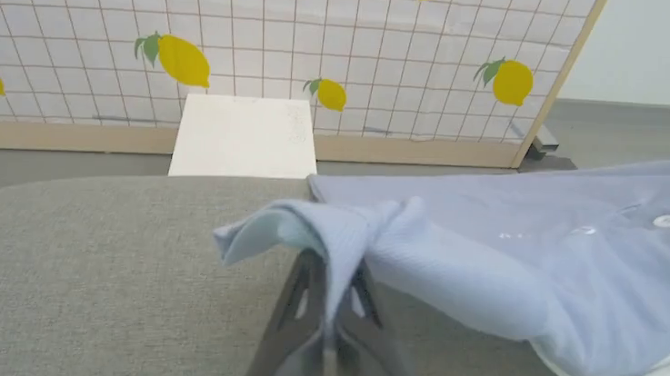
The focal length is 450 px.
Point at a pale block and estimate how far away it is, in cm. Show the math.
Position in the image: (245, 138)
Edge pixels: (177, 134), (313, 138)
Size in the image = sqrt((313 - 177)^2 + (138 - 134)^2) = 136 px
Actual size: about 21.3 cm
Distance = focal length * actual size / size in the image = 450 * 21.3 / 136 = 70.5 cm
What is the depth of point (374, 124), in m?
0.84
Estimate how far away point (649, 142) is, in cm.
104.9
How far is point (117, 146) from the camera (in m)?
0.84
